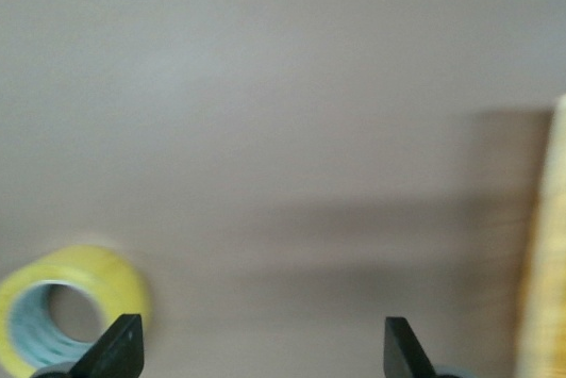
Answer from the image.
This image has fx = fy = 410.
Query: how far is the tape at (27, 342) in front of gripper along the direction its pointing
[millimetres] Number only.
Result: 162
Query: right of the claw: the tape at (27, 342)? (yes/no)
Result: No.
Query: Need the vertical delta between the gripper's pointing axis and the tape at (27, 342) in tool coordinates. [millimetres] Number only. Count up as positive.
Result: -95
